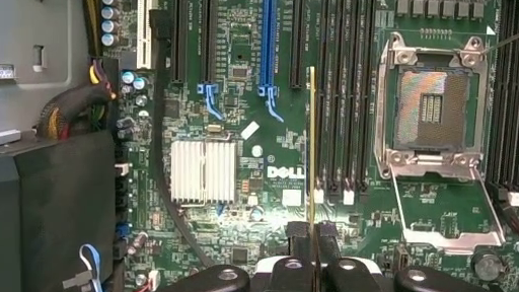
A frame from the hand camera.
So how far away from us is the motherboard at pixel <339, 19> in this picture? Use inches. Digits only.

10.7

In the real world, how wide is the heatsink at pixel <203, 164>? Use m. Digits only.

0.045

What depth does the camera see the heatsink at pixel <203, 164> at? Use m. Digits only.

0.277

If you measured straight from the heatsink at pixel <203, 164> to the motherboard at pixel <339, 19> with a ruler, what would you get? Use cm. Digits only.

13.7

